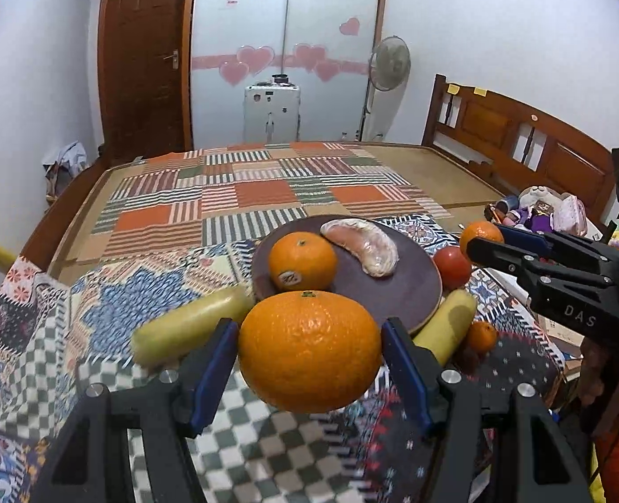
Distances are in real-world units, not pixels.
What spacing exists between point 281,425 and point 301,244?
0.151 metres

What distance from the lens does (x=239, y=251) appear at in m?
0.320

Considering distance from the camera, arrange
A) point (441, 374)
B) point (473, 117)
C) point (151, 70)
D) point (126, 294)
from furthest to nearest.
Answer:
point (151, 70), point (473, 117), point (126, 294), point (441, 374)

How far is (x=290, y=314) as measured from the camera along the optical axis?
0.341 ft

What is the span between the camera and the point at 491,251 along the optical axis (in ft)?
0.494

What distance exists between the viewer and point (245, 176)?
0.940m

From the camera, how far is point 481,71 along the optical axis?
104.6cm

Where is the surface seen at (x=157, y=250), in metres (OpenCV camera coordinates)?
(-0.366, -0.003, 0.585)

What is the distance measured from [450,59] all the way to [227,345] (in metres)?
1.895

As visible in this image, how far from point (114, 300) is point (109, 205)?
717 mm

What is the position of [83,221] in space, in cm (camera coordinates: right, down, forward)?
(-73.9, -10.0, 66.2)

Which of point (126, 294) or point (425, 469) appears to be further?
point (126, 294)

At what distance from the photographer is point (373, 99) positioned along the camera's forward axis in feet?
6.242

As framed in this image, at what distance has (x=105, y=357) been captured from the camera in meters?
0.175

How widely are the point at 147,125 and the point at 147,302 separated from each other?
8.464 ft

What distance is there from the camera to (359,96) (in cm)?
203.4

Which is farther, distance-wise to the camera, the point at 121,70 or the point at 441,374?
the point at 121,70

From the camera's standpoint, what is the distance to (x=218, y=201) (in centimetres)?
78.1

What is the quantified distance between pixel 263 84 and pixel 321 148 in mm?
745

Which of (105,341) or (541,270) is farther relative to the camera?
(105,341)

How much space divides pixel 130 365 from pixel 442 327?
0.267 m

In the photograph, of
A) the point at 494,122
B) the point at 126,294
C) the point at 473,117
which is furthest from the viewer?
the point at 473,117

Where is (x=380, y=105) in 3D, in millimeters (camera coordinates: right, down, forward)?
(565, -1168, 1922)
